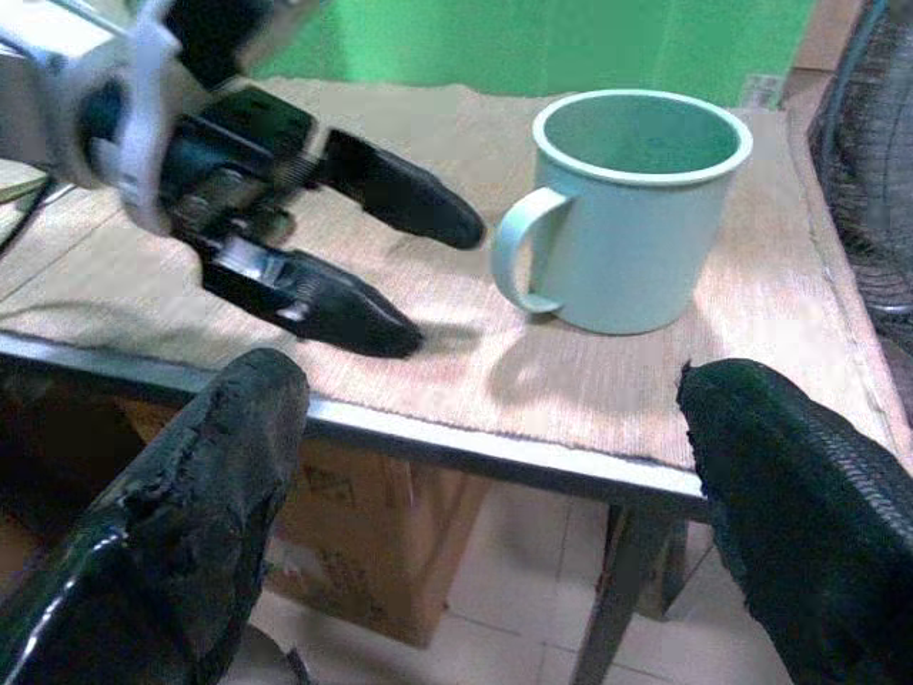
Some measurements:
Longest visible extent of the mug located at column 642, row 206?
At full length, the mug located at column 642, row 206 measures close to 0.108 m.
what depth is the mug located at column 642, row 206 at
Relative to the camera, the mug located at column 642, row 206 sits at a depth of 0.213 m.
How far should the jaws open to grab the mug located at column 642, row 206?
A gripper closing on the mug located at column 642, row 206 needs an opening of about 0.077 m.
